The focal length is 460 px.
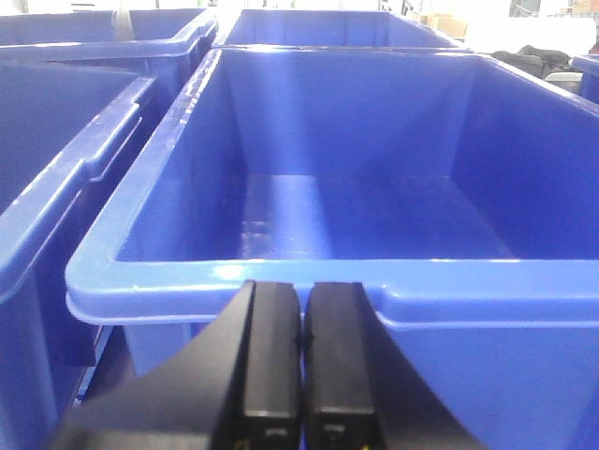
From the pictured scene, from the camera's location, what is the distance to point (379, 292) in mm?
154

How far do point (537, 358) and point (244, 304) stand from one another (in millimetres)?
130

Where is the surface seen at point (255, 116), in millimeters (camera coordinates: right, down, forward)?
(-42, -114, 603)

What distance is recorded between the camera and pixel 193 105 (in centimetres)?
36.0

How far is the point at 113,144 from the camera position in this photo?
1.013 ft

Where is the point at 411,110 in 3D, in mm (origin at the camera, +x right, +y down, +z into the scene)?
(161, -122, 605)

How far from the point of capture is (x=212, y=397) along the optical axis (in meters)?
0.068

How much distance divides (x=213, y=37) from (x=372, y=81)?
0.228 metres

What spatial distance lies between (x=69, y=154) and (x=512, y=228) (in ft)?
1.389

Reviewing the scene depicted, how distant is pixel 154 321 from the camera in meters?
0.161

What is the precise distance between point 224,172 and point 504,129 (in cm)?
30.9

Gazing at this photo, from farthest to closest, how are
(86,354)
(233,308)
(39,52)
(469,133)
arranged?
1. (469,133)
2. (39,52)
3. (86,354)
4. (233,308)

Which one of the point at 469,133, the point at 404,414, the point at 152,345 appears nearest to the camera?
the point at 404,414

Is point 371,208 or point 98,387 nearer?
point 98,387

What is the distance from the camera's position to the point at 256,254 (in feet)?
1.559

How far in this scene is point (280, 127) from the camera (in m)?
0.611

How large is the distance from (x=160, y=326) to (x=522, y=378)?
13.9cm

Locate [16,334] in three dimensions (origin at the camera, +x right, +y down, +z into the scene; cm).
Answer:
(-11.7, 5.6, 20.3)

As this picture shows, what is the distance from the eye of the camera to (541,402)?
0.192 meters

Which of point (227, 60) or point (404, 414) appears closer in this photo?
point (404, 414)

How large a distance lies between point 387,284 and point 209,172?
0.898 feet

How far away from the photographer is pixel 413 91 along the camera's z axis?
23.44 inches

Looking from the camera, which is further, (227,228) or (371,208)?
(371,208)
